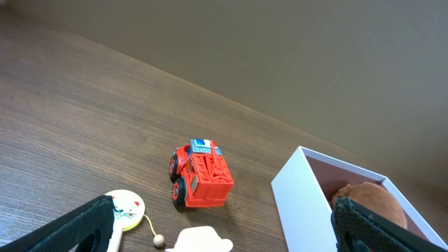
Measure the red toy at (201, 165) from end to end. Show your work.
True span: about 8.4 cm
Edge pixels: (201, 139), (201, 206)
Apparent span = 206 - 139 = 67 px
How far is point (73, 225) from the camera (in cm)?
7.1
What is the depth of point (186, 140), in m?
0.407
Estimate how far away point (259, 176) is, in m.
0.409
